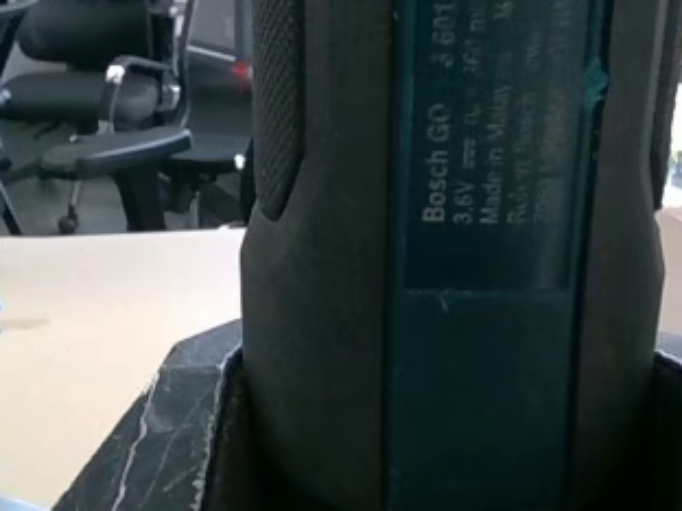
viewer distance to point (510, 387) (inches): 2.6
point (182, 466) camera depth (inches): 2.6
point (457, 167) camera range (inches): 2.4
